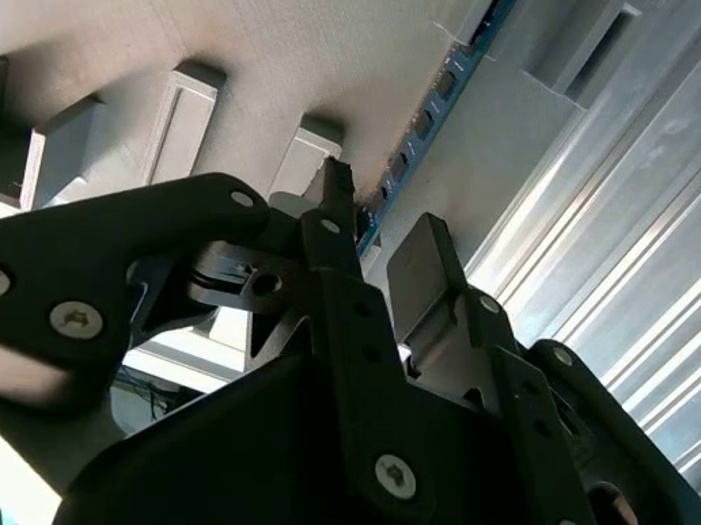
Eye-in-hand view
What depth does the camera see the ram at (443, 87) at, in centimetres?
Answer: ~18.3 cm
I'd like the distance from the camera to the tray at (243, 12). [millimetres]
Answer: ~179 mm
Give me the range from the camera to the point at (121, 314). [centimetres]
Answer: ~7.5 cm
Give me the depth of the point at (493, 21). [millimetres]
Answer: ~160 mm
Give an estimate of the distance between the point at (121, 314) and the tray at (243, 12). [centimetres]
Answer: ~14.0 cm
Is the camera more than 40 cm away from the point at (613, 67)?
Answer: no
